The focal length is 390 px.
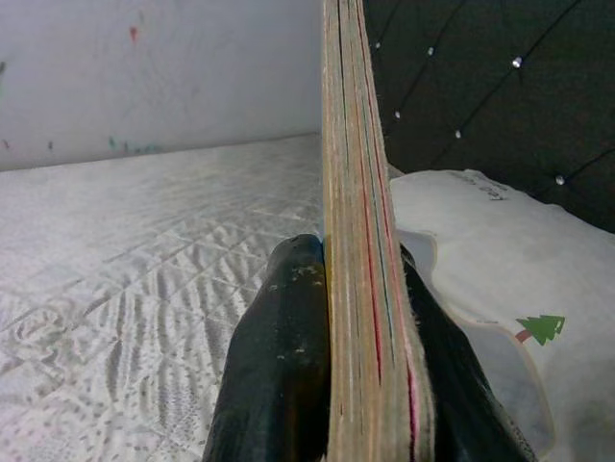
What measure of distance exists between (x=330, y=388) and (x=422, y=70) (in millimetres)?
1054

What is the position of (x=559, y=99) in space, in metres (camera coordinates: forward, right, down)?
(0.669, 0.434, -0.225)

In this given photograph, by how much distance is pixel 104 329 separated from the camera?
621mm

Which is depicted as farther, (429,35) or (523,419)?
(429,35)

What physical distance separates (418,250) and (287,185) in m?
0.546

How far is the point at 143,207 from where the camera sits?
3.222 ft

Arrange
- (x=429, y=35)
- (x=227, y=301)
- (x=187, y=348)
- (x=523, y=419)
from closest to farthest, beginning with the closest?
(x=523, y=419)
(x=187, y=348)
(x=227, y=301)
(x=429, y=35)

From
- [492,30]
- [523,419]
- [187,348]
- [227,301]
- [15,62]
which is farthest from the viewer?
[15,62]

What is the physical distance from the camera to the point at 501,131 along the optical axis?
0.794m

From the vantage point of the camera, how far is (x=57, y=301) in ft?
2.234

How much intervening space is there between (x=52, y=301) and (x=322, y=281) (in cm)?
76.5

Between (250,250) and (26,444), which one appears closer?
(26,444)

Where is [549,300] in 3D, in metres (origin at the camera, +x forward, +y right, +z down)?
(0.468, 0.290, 0.085)

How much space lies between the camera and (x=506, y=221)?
0.582 metres

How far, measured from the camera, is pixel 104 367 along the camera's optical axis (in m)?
0.557

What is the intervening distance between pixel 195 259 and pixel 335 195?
737 mm

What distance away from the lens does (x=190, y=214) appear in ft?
3.111

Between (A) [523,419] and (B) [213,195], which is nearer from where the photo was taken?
(A) [523,419]

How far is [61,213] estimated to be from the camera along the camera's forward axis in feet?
3.162

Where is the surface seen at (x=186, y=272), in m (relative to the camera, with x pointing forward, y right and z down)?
(0.745, -0.232, 0.082)

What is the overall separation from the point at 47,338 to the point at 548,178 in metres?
0.896

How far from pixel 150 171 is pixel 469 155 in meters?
0.900

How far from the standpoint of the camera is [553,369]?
420mm
